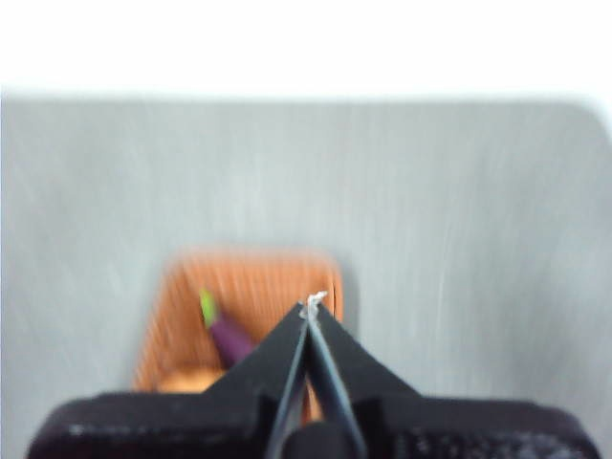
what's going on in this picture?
a dark gripper is pointed over a grey surface with an open container on it that holds a few blurry items, including what looks like an eggplant.
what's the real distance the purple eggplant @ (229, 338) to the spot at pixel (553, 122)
0.576 m
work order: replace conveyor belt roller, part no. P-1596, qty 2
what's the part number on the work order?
the part number is P-1596.
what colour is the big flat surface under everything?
grey
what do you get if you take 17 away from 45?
28
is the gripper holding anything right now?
nothing that i can see
